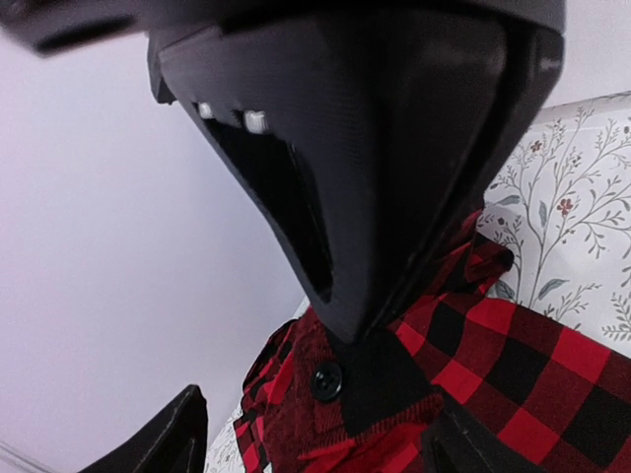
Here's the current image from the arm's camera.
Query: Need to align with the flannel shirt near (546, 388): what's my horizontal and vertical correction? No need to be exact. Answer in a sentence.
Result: To line the gripper up with the flannel shirt, it should move 15 cm to the right and 8 cm down.
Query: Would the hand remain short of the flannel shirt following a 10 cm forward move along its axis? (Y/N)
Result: N
